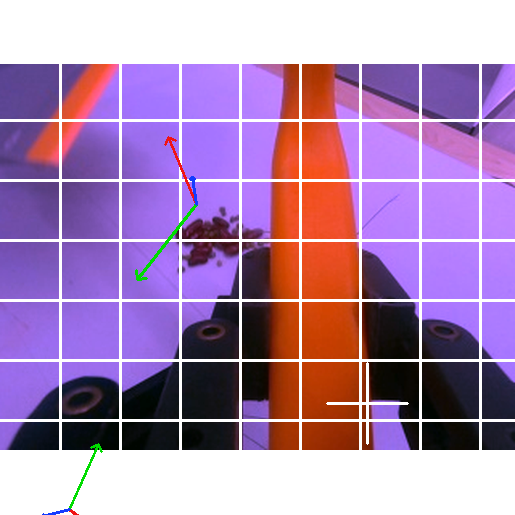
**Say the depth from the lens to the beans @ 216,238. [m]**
0.272 m

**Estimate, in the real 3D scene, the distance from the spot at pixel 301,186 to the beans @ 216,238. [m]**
0.179 m

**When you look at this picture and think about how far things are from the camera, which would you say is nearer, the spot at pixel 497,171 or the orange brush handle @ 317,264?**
the orange brush handle @ 317,264

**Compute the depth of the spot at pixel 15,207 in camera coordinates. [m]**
0.299 m

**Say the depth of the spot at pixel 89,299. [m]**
0.241 m

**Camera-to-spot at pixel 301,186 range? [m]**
0.099 m

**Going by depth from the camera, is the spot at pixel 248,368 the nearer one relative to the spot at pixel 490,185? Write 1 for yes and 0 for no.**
1

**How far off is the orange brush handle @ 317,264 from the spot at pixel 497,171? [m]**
0.391 m

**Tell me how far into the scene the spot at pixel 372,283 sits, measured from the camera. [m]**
0.083 m

